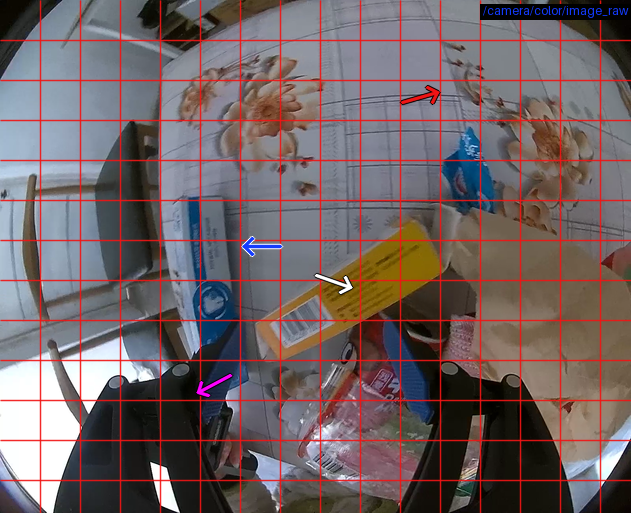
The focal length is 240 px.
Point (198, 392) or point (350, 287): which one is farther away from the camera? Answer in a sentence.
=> Between point (198, 392) and point (350, 287), the greater distance from the camera belongs to point (350, 287).
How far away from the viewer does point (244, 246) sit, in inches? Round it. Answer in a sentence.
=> The z-distance from the camera to point (244, 246) is 9 inches.
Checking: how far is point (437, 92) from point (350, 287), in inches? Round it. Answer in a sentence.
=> The 3D distance between point (437, 92) and point (350, 287) comes to 7 inches.
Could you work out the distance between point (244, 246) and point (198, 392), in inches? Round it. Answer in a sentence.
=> The estimated distance from point (198, 392) to point (244, 246) is 7 inches.
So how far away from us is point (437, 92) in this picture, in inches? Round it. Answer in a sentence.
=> Relative to the camera, point (437, 92) sits at a depth of 6 inches.
